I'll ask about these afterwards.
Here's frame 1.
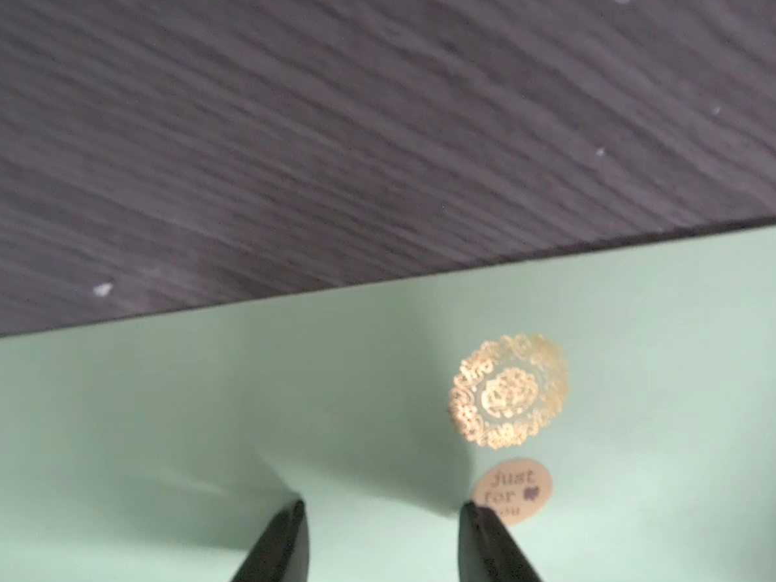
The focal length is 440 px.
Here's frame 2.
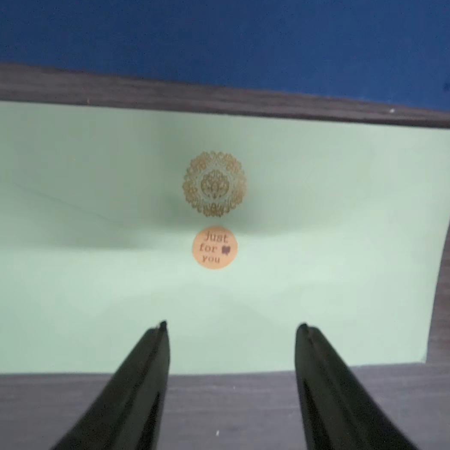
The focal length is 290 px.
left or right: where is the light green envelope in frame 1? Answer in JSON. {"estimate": "left"}
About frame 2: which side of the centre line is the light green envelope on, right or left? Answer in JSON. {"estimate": "left"}
